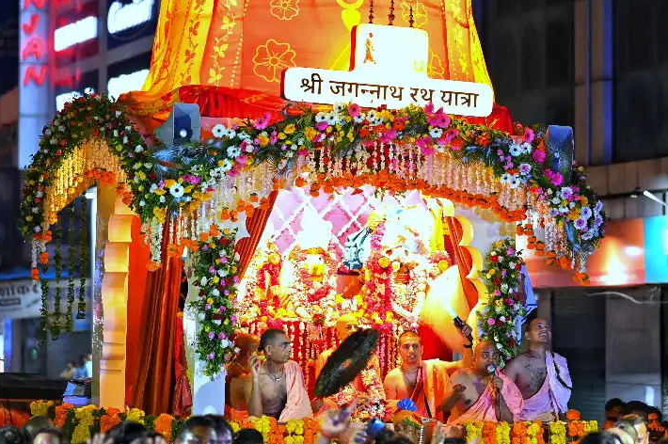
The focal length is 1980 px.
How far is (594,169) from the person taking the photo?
33.4 m

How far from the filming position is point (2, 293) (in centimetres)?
5251

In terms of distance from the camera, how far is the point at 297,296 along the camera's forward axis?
2224 cm

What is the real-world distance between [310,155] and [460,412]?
10.00 ft

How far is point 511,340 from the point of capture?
21083 mm

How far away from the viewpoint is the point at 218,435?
12.7m

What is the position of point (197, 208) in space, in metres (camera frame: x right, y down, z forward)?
(-1.36, -0.14, 19.73)

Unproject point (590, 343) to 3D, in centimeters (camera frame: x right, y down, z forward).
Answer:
(445, 212, 3429)

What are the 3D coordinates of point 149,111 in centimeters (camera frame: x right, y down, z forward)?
(-196, -117, 2098)

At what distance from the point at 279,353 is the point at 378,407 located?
4.29 feet

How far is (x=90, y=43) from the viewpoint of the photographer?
5271cm

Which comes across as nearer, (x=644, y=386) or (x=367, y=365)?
(x=367, y=365)

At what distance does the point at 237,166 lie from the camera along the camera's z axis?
19702mm

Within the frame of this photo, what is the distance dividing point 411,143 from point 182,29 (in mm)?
3558

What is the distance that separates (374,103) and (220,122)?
1.62 meters

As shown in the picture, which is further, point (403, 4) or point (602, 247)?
point (602, 247)

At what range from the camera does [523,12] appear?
1397 inches

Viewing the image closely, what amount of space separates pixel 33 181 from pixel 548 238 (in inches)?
243

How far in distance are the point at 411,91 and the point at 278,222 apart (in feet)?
9.03

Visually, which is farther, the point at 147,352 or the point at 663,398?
the point at 663,398

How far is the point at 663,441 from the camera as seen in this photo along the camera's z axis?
12.9m
